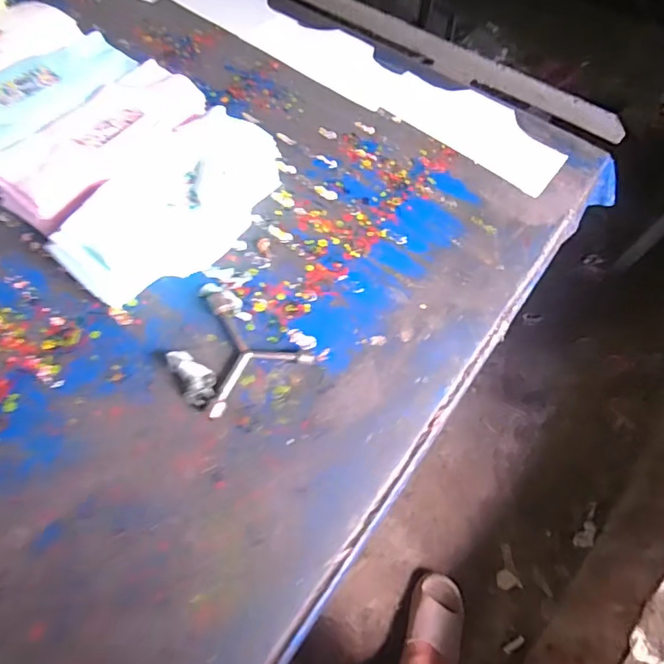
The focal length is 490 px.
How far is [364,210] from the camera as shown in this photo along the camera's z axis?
680mm

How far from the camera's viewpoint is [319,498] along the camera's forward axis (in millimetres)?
514

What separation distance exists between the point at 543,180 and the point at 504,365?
913 mm

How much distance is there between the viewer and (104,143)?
0.58 m

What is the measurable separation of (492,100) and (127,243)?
2.084 ft

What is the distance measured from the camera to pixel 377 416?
21.93 inches

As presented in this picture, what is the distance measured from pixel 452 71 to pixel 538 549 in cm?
120.2

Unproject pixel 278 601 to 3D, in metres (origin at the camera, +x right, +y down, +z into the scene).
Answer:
(-0.051, 0.243, 0.474)

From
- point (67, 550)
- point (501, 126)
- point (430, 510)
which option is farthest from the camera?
point (430, 510)

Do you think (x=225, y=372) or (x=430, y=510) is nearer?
(x=225, y=372)

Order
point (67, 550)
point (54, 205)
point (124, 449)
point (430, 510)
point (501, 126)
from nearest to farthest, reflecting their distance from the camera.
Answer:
point (67, 550), point (124, 449), point (54, 205), point (501, 126), point (430, 510)

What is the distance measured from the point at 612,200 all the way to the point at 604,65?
1826mm

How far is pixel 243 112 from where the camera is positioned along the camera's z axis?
739mm

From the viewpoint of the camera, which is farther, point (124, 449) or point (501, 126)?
point (501, 126)

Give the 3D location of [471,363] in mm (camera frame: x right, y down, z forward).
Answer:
(164, 34, 615)

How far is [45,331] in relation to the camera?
1.779 ft

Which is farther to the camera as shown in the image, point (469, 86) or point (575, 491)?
point (575, 491)

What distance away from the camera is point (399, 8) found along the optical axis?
2.43 meters

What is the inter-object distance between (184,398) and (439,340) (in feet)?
1.00

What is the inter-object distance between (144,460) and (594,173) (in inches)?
29.59

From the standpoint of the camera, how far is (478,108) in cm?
80.1

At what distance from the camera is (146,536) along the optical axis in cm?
46.9

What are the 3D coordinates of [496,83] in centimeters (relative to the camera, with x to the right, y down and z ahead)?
(27.8, -42.5, 82.5)
